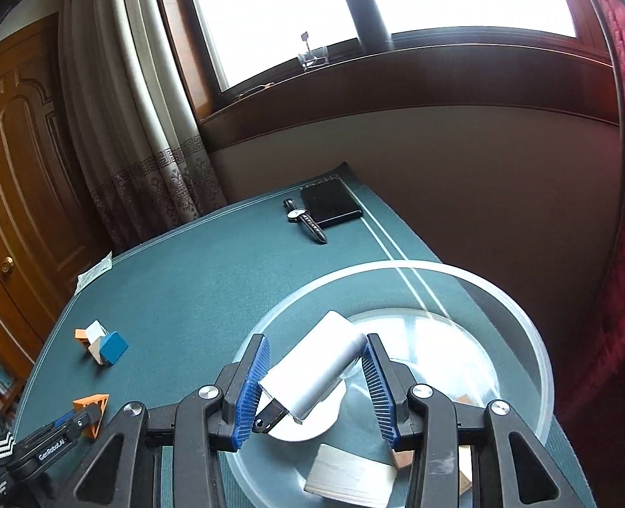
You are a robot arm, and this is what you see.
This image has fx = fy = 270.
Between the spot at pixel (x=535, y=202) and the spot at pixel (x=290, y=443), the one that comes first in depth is the spot at pixel (x=290, y=443).
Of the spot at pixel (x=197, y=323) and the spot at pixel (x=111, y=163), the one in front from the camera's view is the spot at pixel (x=197, y=323).
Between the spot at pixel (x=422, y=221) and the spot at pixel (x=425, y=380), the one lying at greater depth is the spot at pixel (x=422, y=221).
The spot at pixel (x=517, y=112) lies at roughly 31.1 cm from the camera.
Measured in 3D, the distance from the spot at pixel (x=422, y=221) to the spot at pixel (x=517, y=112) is 31.2 cm.
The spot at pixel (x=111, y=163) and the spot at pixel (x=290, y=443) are 102.7 cm apart.
